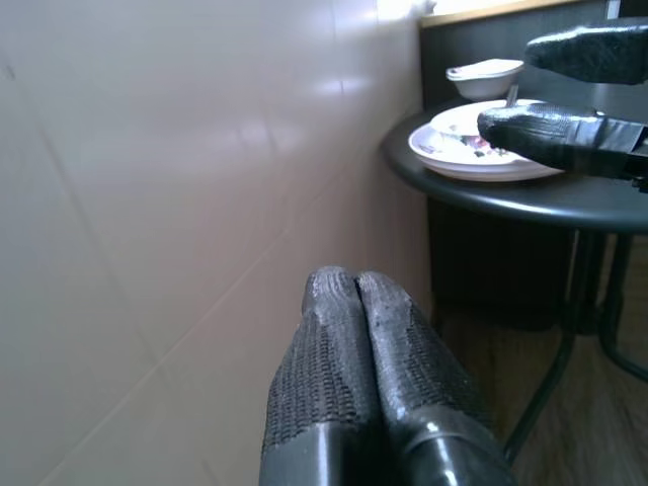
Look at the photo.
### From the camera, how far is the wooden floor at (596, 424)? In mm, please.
The depth is 876 millimeters.

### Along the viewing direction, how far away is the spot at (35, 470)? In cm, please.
The depth is 20.3 centimeters.

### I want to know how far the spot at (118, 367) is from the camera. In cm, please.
That's 24.2 centimeters.

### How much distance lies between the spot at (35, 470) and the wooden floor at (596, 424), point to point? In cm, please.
roughly 103.1 centimeters

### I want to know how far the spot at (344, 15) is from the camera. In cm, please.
The depth is 52.4 centimeters.

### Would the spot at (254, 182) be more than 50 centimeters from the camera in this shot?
no

